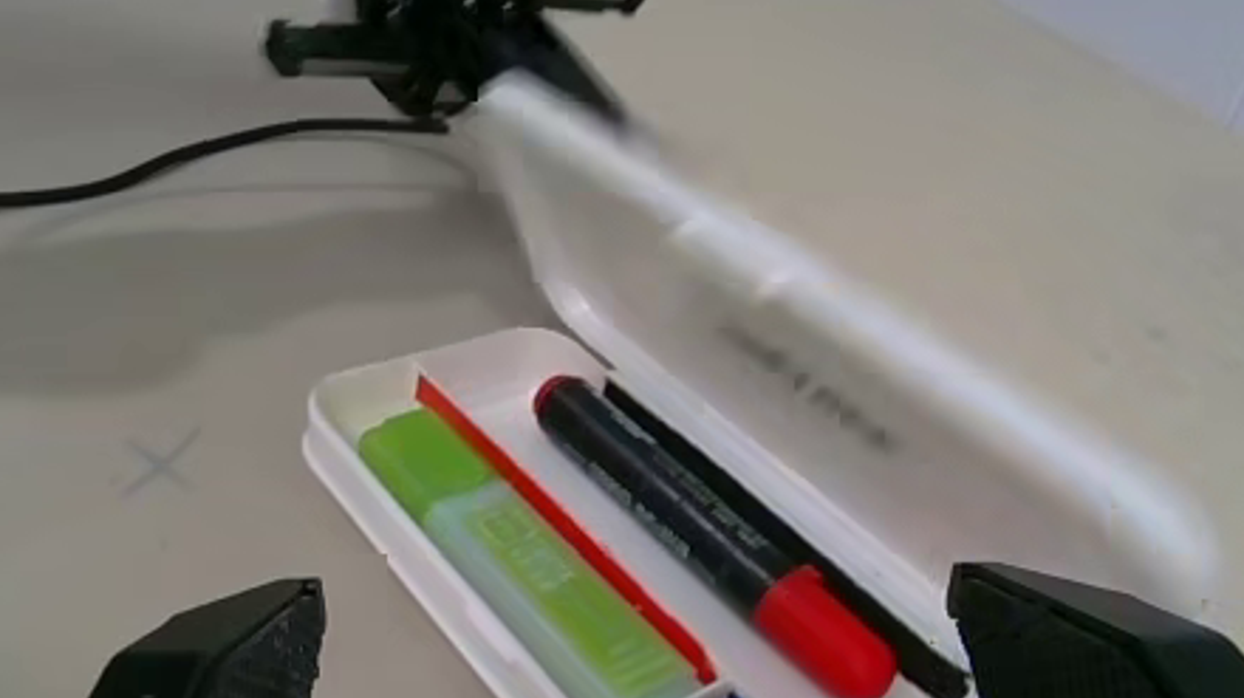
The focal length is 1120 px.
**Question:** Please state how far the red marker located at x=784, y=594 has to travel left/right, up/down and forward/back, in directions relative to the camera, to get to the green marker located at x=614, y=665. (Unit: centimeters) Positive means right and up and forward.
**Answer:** [-4.2, -1.3, -2.3]

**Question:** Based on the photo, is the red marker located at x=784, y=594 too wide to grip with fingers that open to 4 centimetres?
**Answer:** No

